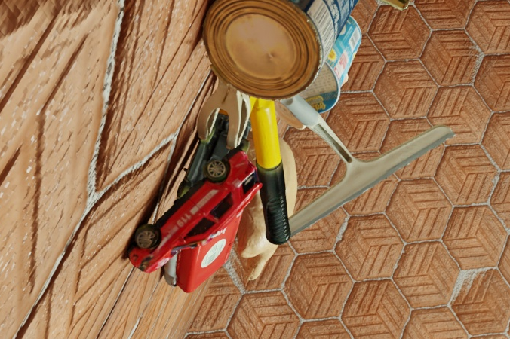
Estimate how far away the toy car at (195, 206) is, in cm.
53.5
